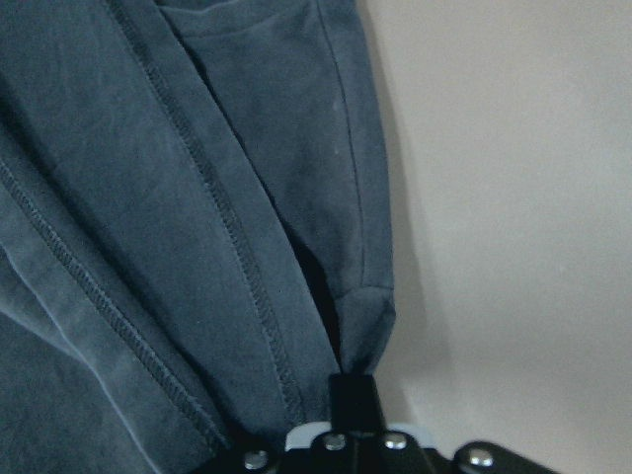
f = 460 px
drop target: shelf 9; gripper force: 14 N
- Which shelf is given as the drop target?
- The drop target is shelf 9.
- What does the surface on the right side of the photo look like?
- A plain, pale, smooth surface
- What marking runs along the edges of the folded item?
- Lines of stitching
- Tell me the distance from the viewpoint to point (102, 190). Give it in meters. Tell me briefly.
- Judging by eye, point (102, 190) is 0.200 m from the camera.
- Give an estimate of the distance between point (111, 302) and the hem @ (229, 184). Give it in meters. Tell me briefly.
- From point (111, 302) to the hem @ (229, 184) it is 0.067 m.
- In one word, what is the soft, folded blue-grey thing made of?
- Fabric
